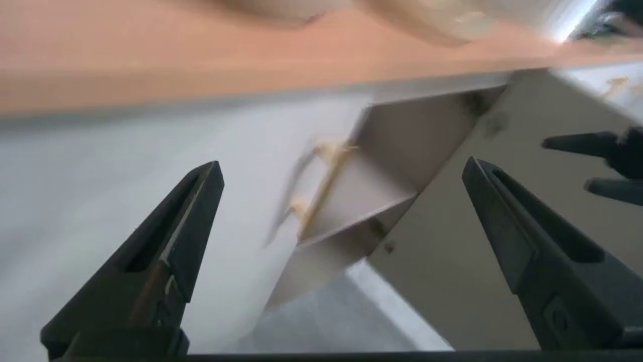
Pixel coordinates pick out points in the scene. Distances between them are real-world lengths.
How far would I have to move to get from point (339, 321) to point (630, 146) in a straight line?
0.779 m.

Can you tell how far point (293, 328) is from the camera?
0.872 m.

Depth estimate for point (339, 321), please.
0.943 m.

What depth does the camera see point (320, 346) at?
0.880 m.

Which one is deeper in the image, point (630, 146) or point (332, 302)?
Point (332, 302).

